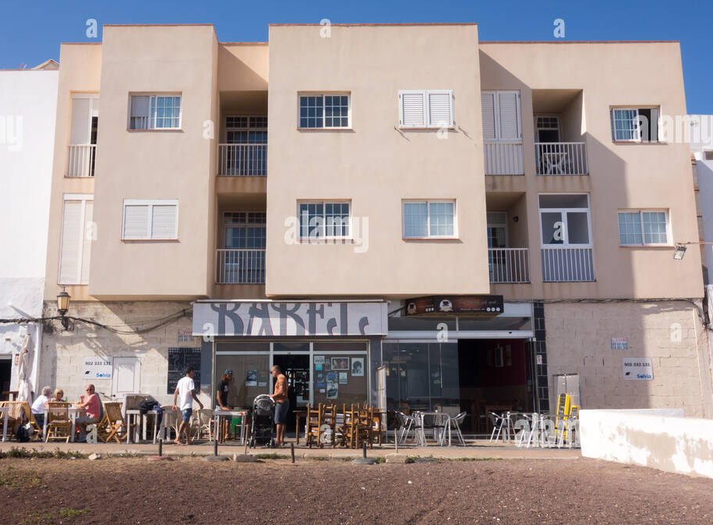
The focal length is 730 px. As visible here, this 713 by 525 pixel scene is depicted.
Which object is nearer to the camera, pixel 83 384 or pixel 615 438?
pixel 615 438

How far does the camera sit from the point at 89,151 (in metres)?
20.0

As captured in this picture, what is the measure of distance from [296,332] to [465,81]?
8.07m

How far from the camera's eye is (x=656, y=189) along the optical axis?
20703 mm

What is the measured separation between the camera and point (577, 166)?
69.1ft

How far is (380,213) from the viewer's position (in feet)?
62.8

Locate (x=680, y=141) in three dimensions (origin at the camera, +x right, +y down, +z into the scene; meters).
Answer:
(9.04, -3.37, 20.93)

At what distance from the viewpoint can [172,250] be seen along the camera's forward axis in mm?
18529

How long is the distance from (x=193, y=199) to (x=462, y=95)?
300 inches

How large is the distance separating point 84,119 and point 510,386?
1400cm

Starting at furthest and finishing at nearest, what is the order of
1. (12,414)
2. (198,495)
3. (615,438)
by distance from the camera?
1. (12,414)
2. (615,438)
3. (198,495)

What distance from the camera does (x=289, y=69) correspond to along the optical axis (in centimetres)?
1983

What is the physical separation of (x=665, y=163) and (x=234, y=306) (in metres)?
12.5

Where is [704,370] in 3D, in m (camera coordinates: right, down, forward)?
(9.14, 2.83, 19.73)

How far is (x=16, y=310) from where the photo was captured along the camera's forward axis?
62.6 ft

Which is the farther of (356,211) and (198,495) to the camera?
(356,211)

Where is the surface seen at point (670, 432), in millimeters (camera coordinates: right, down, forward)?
(4994, 2706, 11897)

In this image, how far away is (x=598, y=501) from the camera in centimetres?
915

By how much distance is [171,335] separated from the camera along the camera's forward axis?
62.7ft

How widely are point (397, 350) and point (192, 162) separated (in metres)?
7.35

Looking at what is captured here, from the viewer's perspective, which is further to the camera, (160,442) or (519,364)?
(519,364)

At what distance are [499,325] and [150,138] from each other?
10540 mm

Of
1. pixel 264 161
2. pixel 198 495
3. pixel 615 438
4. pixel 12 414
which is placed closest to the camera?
pixel 198 495
